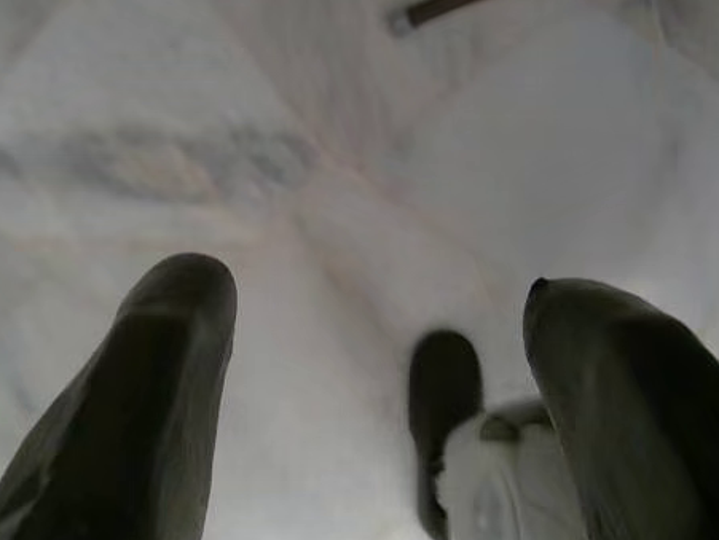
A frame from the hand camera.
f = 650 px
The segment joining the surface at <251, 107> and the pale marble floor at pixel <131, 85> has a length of 12.9 centimetres.
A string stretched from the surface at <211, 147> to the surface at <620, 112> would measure 42.0 centimetres.
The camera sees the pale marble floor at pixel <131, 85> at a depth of 65.3 centimetres.
